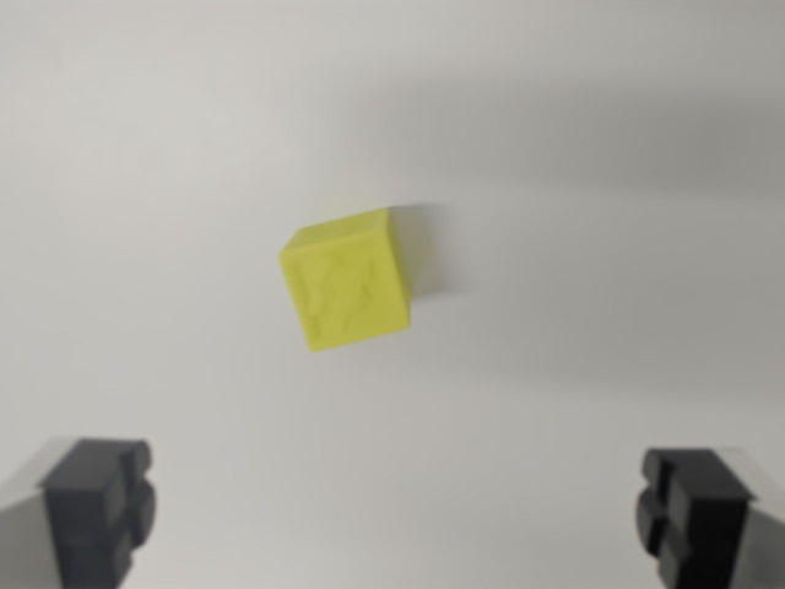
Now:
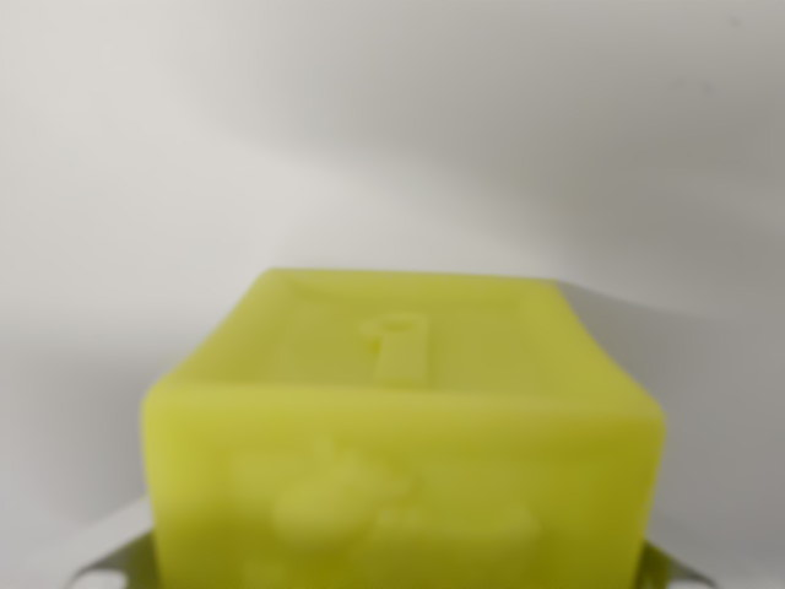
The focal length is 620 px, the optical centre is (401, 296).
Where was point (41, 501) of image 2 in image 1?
[250, 333]
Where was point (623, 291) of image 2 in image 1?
[414, 206]
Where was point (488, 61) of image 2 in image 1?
[347, 148]
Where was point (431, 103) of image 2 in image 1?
[334, 165]
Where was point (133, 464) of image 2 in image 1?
[277, 311]
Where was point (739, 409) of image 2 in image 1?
[466, 233]
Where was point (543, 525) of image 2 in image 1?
[371, 264]
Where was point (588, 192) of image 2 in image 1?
[391, 178]
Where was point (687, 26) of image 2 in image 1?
[402, 120]
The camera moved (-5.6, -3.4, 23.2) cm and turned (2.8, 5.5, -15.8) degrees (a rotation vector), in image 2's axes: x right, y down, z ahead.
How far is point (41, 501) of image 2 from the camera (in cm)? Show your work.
Match in image 1: (250, 333)
Lens distortion: small
With the camera's turn undone = (250, 333) rotated by (-2.8, -5.5, 15.8) degrees = (177, 312)
Shift in y = 312 − 501 = -189 px
Pixels from centre = 312 − 296 = 16 px
Depth = (focal length × move down − pixels from centre × move ahead) ÷ shift = (620 × (-3.4) − 16 × 23.2) ÷ (-189) = (-2108 − 371.2) ÷ (-189) = -2479.2 ÷ (-189) = 13.1 cm
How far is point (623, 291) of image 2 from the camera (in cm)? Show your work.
Match in image 1: (414, 206)
Lens distortion: small
With the camera's turn undone = (414, 206) rotated by (-2.8, -5.5, 15.8) degrees = (375, 235)
Shift in x = 375 − 623 = -248 px
Pixels from centre = 375 − 401 = -26 px
Depth = (focal length × move right − pixels from centre × move ahead) ÷ shift = (620 × (-5.6) − (-26) × 23.2) ÷ (-248) = (-3472 − (-603.2)) ÷ (-248) = -2868.8 ÷ (-248) = 11.6 cm
